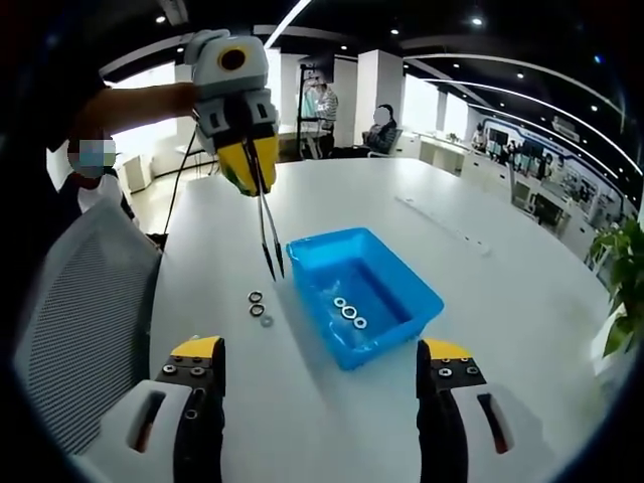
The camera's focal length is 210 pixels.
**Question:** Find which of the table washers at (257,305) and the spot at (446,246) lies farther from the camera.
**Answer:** spot at (446,246)

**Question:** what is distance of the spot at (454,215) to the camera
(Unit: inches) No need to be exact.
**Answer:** 19

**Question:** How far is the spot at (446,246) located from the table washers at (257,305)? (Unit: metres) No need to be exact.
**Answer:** 0.35

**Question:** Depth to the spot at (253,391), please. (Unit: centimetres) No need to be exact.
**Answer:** 16

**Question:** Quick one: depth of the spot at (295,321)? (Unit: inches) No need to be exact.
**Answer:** 9

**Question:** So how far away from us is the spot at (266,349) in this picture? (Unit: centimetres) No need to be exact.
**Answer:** 20

